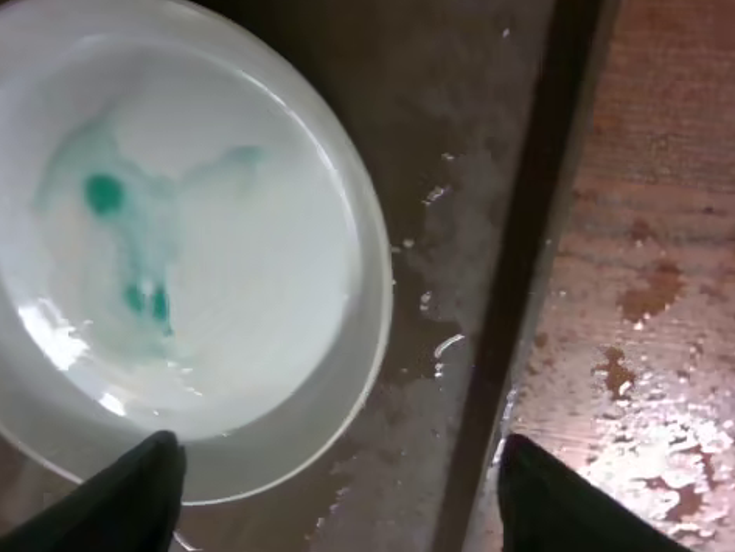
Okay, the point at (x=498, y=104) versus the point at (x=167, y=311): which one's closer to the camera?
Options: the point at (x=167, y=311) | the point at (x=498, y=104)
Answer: the point at (x=498, y=104)
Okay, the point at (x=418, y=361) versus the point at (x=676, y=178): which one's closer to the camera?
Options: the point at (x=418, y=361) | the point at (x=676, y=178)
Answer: the point at (x=676, y=178)
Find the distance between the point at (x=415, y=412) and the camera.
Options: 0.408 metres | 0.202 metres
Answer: 0.202 metres
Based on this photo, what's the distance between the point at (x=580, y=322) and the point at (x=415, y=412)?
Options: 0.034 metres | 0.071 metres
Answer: 0.071 metres
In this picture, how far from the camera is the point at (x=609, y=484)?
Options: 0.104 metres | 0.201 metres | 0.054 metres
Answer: 0.201 metres
